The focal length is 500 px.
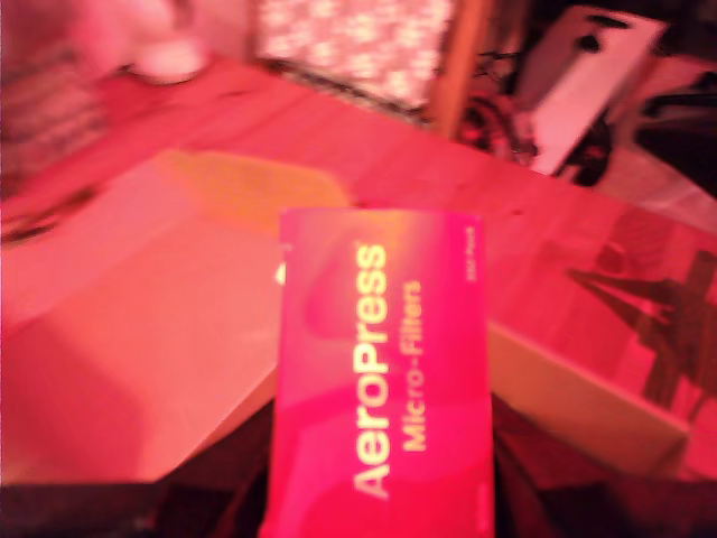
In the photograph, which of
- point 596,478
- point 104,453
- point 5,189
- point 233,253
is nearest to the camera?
point 596,478

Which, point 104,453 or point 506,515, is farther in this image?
point 104,453

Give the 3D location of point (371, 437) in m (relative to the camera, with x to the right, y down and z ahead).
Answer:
(0.001, 0.026, 0.079)

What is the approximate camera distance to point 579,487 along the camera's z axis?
0.065m

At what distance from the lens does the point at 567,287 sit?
41.7 centimetres

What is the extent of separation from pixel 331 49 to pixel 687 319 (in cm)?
51.9

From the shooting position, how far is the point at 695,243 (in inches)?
17.90

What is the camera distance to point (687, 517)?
5.4 cm

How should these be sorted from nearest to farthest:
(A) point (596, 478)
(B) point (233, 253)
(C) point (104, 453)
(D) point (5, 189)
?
(A) point (596, 478) < (C) point (104, 453) < (B) point (233, 253) < (D) point (5, 189)

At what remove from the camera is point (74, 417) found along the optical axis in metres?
0.300

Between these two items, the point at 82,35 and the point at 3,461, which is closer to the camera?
the point at 3,461

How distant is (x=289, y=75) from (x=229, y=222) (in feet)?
1.215

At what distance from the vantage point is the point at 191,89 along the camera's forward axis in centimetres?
63.9

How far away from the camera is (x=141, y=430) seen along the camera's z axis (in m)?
0.280

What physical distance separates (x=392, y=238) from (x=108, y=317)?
321mm

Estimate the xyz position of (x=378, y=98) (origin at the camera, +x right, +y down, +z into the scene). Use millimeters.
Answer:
(21, -229, 662)

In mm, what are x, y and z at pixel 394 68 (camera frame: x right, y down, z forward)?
(41, -256, 634)

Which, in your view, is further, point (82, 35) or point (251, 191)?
point (82, 35)

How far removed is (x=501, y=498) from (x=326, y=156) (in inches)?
19.25

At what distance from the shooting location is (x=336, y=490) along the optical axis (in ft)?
0.252

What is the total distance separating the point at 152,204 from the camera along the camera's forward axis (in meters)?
0.430

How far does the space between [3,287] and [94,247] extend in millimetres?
66

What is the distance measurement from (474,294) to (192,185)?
1.292 ft
